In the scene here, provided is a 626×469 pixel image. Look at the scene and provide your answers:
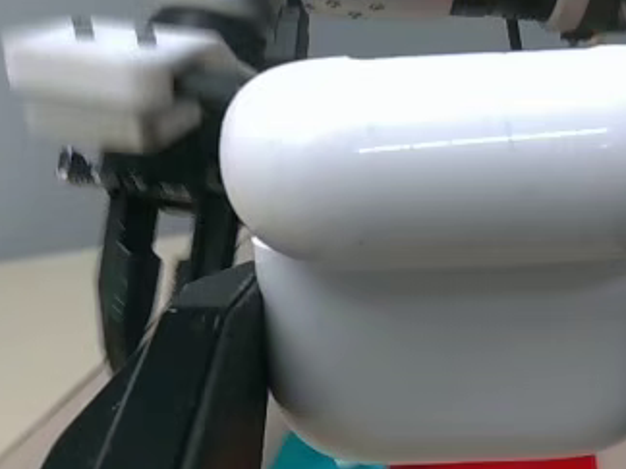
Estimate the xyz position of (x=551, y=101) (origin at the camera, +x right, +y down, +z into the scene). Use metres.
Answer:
(0.023, -0.013, 0.071)

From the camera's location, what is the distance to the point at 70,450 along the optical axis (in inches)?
2.60

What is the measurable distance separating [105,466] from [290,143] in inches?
1.31

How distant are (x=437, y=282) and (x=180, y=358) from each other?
0.093 feet

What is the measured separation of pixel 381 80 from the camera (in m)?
0.076

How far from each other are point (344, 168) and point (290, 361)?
0.027m

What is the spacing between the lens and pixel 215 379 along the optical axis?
2.84 inches

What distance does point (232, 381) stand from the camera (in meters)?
0.078

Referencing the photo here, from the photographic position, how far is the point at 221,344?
0.252 feet

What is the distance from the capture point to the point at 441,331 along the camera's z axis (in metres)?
0.085

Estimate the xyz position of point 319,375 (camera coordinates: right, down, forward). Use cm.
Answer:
(0.1, 1.6, 8.9)

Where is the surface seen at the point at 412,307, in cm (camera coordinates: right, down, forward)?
(1.1, 0.8, 8.4)

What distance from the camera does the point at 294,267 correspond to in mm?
85

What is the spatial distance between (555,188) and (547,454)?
0.035 m

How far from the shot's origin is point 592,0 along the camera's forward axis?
0.308 metres

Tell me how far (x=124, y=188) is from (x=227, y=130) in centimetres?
19.6

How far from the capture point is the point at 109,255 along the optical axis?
283 millimetres

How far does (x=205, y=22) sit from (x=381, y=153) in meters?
0.236
